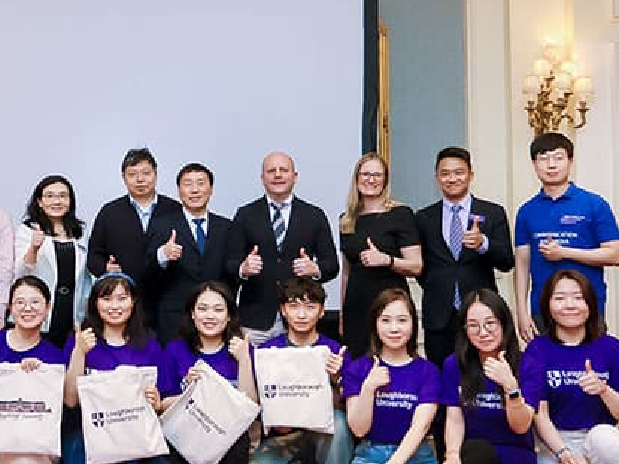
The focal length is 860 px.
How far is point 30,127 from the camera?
15.4ft

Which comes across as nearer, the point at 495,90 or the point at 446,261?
the point at 446,261

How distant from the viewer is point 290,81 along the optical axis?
4917 millimetres

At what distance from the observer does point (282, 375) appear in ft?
10.4

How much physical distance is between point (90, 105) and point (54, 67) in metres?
0.29

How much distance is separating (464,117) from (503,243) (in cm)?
156

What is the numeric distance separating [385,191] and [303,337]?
0.99 meters

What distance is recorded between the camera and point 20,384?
2.92 m

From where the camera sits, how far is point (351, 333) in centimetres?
396

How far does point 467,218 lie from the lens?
3.99 meters

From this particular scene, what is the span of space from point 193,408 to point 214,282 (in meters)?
0.50

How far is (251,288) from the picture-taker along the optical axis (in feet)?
12.6

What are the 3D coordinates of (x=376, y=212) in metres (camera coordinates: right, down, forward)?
(0.29, -0.08, 3.97)

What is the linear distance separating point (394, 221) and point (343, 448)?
1.09 m

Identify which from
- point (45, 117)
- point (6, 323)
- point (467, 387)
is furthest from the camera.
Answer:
point (45, 117)

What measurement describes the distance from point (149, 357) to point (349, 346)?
3.62ft

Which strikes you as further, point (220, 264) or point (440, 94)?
point (440, 94)

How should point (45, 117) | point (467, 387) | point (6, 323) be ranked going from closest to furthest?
point (467, 387), point (6, 323), point (45, 117)

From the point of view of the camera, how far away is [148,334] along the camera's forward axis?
3.23 metres

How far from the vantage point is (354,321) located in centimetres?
395

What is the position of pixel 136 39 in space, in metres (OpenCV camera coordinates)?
(-0.98, -1.09, 4.83)

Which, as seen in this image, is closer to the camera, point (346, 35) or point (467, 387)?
point (467, 387)

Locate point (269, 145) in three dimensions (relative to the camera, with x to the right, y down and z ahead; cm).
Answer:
(-23, -48, 489)
